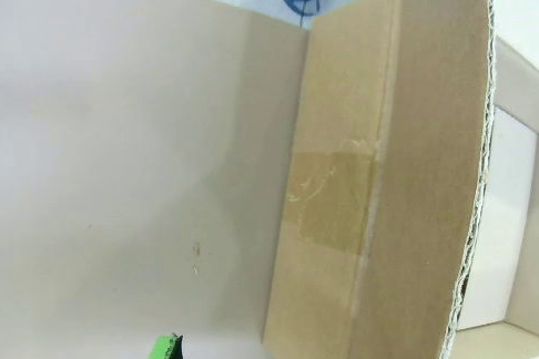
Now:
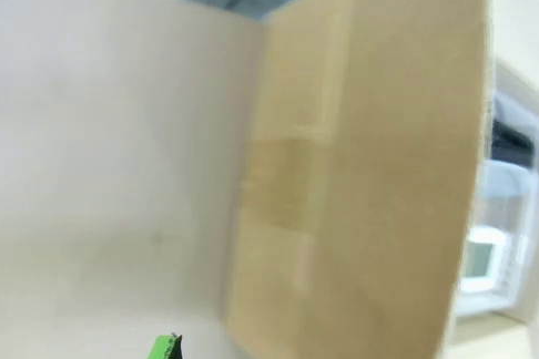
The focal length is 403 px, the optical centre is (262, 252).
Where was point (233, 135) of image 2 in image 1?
[281, 146]
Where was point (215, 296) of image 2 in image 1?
[257, 313]
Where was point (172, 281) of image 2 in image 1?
[213, 297]
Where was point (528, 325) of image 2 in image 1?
out of view
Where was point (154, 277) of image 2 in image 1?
[194, 292]
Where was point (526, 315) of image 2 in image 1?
out of view
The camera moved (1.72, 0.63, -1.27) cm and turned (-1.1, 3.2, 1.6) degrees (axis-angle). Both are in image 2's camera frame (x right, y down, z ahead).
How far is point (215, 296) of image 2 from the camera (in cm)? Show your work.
Match in image 1: (257, 313)
Lens distortion: small
With the camera's turn undone = (257, 313) rotated by (1.1, -3.2, -1.6) degrees = (236, 306)
Disparity in x = 236 - 215 = 21 px
Pixels from centre = 236 - 262 = -26 px
Depth = (focal length * move right - pixels from centre * move ahead) / disparity = (403 * 1.72 - (-26) * (-1.27)) / 21 = (693.16 - 33.02) / 21 = 660.14 / 21 = 31.4 cm
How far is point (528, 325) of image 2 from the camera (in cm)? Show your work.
Match in image 1: out of view, so can't triangulate
Depth ≈ 39.4 cm
